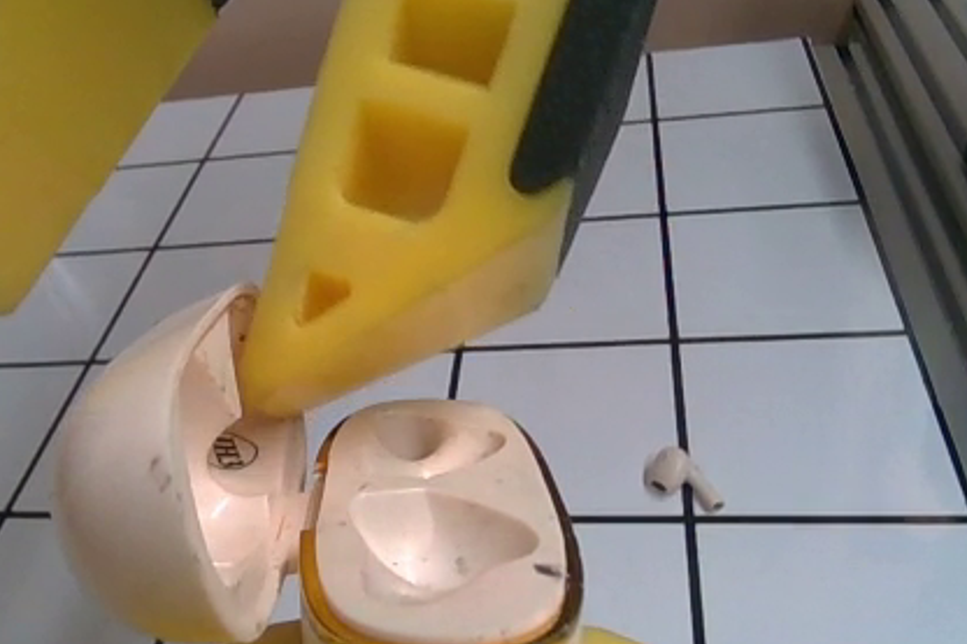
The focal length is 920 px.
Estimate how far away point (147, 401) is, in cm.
6.6
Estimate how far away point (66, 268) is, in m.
0.563
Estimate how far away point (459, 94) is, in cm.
8.3
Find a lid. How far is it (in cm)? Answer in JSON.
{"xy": [180, 505], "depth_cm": 6.2}
